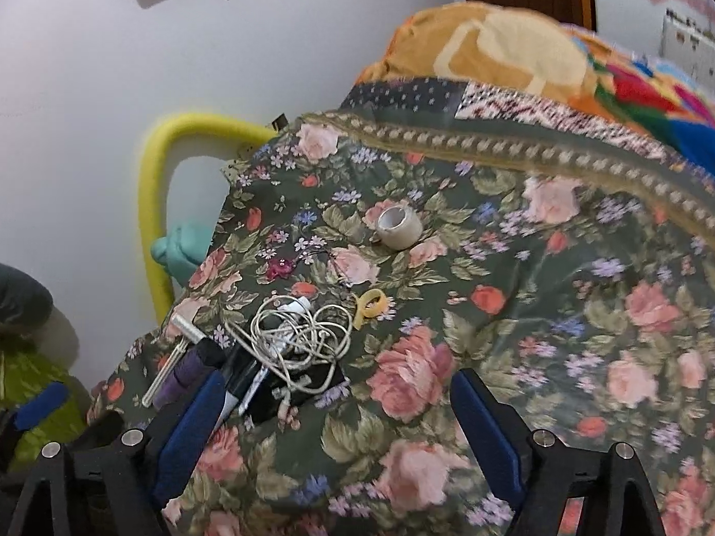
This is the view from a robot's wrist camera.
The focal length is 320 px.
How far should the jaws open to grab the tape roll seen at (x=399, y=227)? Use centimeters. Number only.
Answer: 4.0
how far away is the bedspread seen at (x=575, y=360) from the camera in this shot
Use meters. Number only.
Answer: 0.174
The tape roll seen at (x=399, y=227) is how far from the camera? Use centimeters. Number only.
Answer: 25.9
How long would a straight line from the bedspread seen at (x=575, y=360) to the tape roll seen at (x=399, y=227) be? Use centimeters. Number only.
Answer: 17.8
